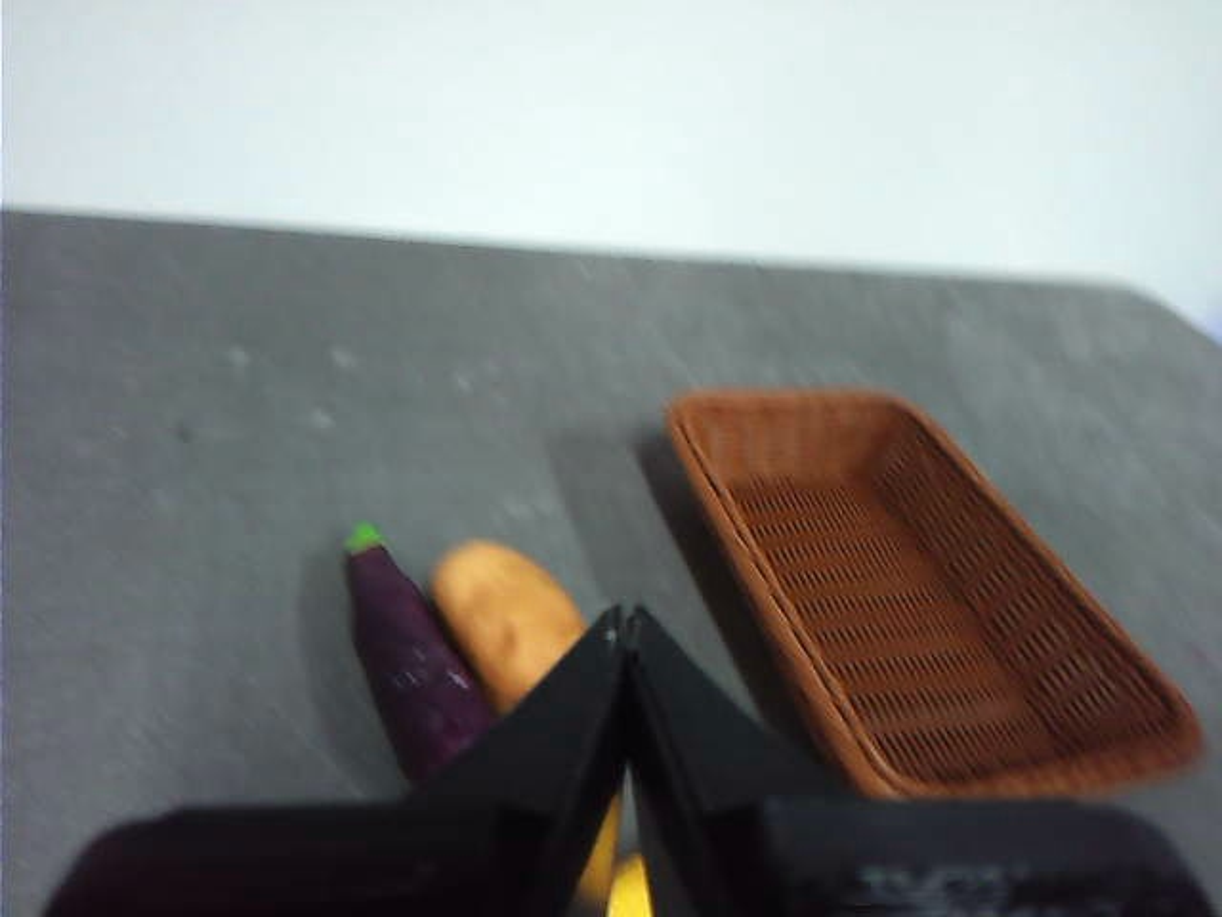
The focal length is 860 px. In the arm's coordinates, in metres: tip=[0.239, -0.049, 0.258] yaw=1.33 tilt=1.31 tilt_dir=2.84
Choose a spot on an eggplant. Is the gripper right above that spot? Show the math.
Eggplant: at (434, 711)
Spot straight below the gripper: below the image
Offset right in the image ~ -0.035 m
Offset up in the image ~ 0.139 m
Image right, in the arm's axes = (cos(yaw), sin(yaw)) = (cos(1.33), sin(1.33)) = (0.238, 0.971)
Image up, in the arm's axes = (-sin(yaw), cos(yaw)) = (-0.971, 0.238)
Move = offset right * image right + offset up * image up = -0.035 * (0.238, 0.971) + 0.139 * (-0.971, 0.238) = (-0.143, -0.001) m
Target = tip + move = (0.239, -0.049) + (-0.143, -0.001) = (0.096, -0.050) m
Distance to move = sqrt((-0.143)**2 + (-0.001)**2) = 0.143 m
Lined up (within 0.02 m)? 0.143 >= 0.02, so no
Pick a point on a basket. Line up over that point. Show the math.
Basket: at (951, 667)
Spot straight below the gripper: below the image
Offset right in the image ~ 0.240 m
Offset up in the image ~ 0.235 m
Image right, in the arm's axes = (cos(yaw), sin(yaw)) = (cos(1.33), sin(1.33)) = (0.238, 0.971)
Image up, in the arm's axes = (-sin(yaw), cos(yaw)) = (-0.971, 0.238)
Move = offset right * image right + offset up * image up = 0.240 * (0.238, 0.971) + 0.235 * (-0.971, 0.238) = (-0.171, 0.289) m
Target = tip + move = (0.239, -0.049) + (-0.171, 0.289) = (0.068, 0.240) m
Distance to move = sqrt((-0.171)**2 + 0.289**2) = 0.336 m
Already lined up (within 0.02 m)? 0.336 >= 0.02, so no
